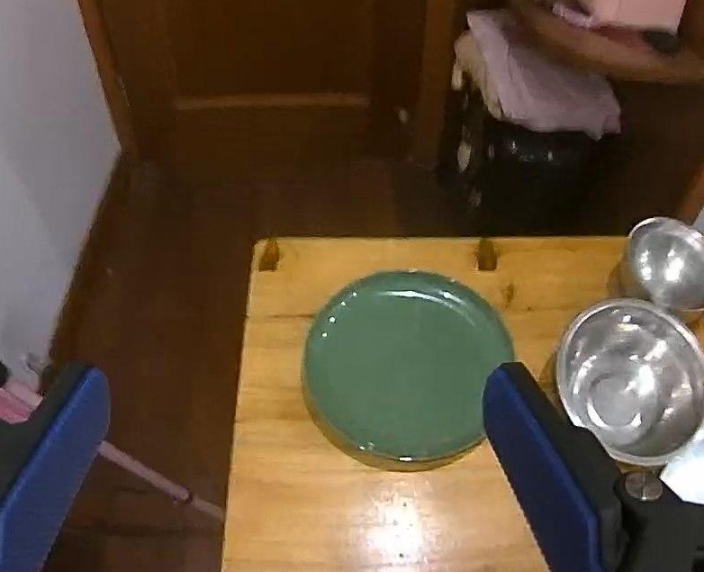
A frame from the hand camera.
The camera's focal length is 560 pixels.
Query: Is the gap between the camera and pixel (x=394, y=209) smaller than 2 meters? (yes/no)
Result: yes
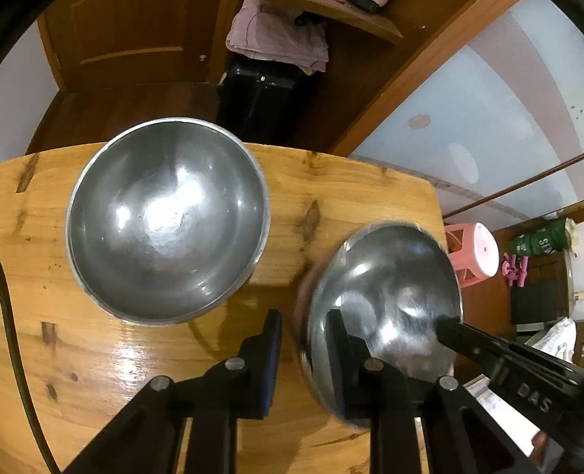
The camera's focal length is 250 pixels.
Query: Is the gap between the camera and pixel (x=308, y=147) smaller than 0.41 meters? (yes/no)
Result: no
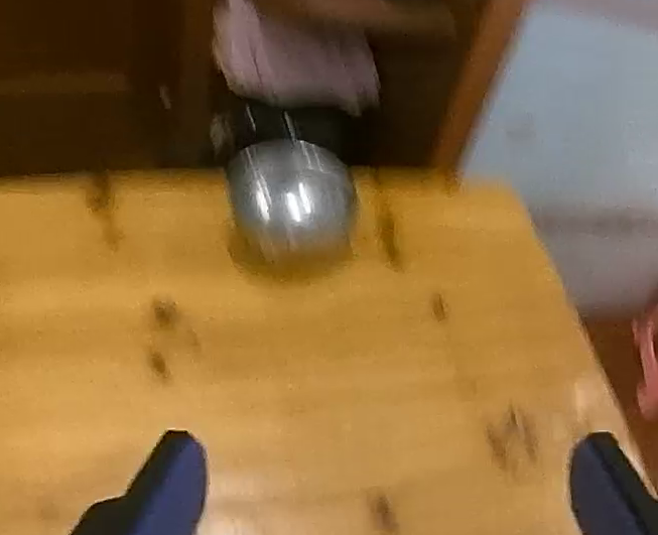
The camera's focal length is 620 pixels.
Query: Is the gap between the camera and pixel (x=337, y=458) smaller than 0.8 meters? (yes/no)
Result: yes
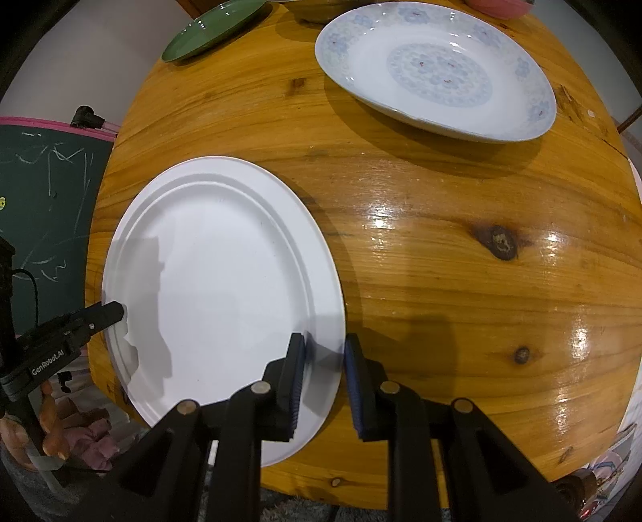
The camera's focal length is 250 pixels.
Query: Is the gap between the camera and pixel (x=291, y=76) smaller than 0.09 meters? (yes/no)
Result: no
